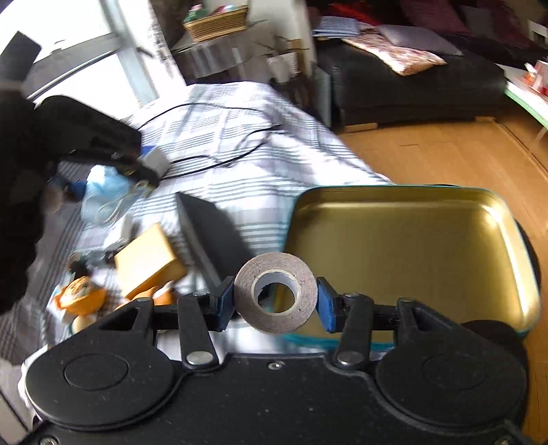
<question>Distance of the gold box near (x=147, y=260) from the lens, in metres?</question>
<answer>0.29m</answer>
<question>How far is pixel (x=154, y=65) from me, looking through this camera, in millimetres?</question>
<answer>1138mm</answer>
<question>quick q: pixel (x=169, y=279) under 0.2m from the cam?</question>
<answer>No</answer>
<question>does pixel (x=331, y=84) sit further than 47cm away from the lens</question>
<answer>Yes</answer>
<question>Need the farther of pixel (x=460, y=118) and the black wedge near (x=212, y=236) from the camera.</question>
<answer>Pixel (x=460, y=118)</answer>
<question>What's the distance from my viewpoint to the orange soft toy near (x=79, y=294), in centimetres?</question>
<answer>25cm</answer>
